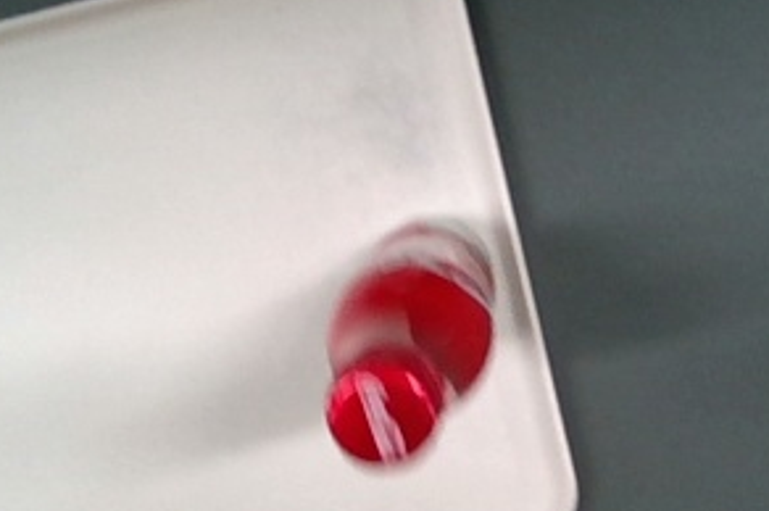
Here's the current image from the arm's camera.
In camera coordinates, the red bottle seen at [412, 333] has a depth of 0.268 metres.
